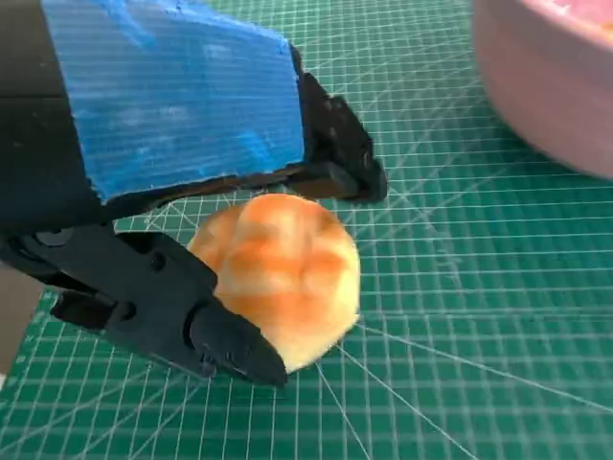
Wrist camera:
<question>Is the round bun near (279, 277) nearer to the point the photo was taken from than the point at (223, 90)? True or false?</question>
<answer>False</answer>
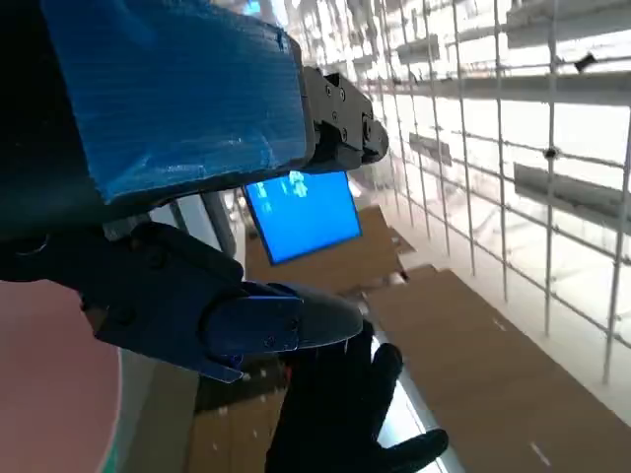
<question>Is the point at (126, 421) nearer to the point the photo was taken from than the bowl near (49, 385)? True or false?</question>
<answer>False</answer>
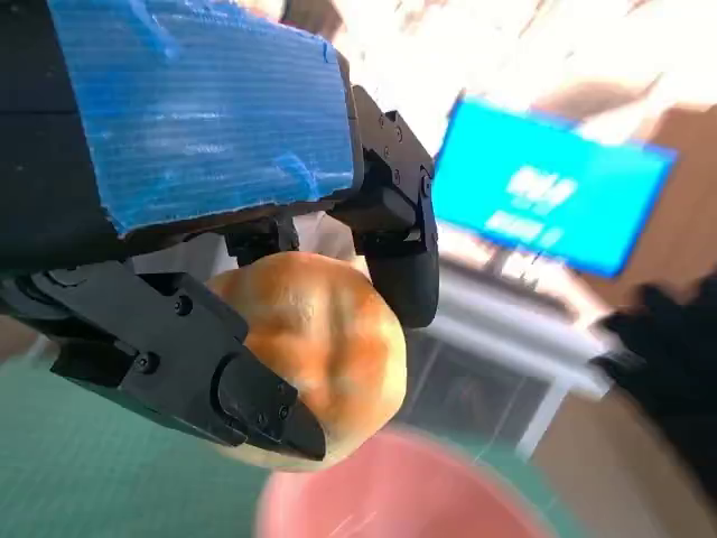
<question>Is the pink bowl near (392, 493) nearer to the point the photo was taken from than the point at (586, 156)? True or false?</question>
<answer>True</answer>
